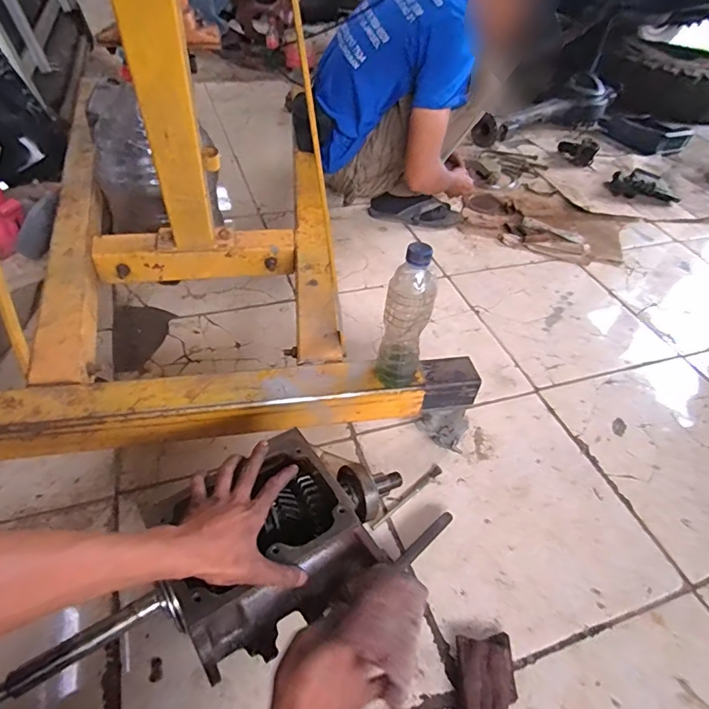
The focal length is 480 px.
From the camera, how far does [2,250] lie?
1119 mm

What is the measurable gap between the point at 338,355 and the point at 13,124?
3.742ft

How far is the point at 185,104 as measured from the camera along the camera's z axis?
2.216ft

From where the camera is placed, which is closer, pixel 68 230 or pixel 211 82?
pixel 68 230

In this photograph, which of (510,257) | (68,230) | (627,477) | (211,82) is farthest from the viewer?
(211,82)

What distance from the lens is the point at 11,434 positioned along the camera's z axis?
626 mm

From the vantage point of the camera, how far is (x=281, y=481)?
52.8 cm

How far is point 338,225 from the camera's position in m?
1.387

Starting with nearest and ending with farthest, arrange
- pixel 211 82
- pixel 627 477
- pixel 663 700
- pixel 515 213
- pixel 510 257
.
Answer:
pixel 663 700 → pixel 627 477 → pixel 510 257 → pixel 515 213 → pixel 211 82

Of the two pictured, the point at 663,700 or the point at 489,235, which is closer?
the point at 663,700

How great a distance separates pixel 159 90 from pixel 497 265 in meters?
0.930

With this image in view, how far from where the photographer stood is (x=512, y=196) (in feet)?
5.103

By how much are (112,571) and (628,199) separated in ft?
5.983

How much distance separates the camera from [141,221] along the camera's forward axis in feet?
3.804

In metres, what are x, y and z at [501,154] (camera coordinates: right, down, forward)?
(0.549, -0.747, 1.792)

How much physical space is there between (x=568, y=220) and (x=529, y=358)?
0.651 m

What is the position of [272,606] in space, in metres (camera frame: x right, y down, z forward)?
(-0.085, 0.261, 0.490)

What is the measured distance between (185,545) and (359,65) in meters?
1.102

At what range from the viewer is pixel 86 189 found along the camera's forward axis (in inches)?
39.78

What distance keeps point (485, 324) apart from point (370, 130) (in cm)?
56.0

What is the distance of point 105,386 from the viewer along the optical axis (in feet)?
2.226

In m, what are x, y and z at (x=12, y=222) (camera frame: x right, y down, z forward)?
(-0.808, -0.312, 1.102)

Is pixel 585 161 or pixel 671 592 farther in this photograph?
pixel 585 161
